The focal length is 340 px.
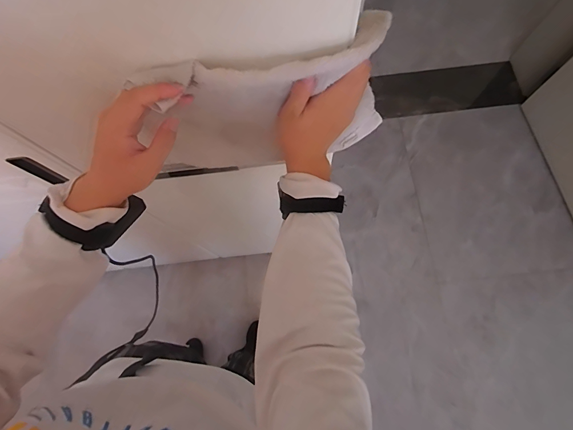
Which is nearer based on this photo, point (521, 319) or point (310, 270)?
point (310, 270)

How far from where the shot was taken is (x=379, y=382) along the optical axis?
1350 mm

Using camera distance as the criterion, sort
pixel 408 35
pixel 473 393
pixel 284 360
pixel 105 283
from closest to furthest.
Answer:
pixel 284 360, pixel 473 393, pixel 105 283, pixel 408 35

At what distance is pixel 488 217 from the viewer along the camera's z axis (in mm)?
1511

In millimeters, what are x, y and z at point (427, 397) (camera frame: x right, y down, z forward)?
(606, 782, 1483)

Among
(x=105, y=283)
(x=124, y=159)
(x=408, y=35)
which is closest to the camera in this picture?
(x=124, y=159)

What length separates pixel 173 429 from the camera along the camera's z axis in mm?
370

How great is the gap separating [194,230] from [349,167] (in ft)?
2.436

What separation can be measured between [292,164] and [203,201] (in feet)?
3.521

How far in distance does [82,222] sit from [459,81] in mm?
2047

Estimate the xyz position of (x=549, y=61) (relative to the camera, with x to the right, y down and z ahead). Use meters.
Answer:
(1.208, -0.706, 1.503)

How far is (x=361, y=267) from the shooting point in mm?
1509

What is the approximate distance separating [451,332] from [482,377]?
194 millimetres

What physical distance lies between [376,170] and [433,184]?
30.0 cm

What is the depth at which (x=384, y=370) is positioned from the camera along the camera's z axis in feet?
4.518

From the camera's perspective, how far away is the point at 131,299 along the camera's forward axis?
157.7 cm

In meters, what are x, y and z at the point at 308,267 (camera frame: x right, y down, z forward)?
(0.025, 0.059, 0.388)

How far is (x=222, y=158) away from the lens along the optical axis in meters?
0.469

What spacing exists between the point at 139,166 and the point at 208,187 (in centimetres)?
107.2

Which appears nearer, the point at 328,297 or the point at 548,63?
the point at 328,297

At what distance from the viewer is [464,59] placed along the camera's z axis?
1929 mm

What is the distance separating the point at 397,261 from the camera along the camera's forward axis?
1.488m

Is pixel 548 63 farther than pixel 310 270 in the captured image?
Yes
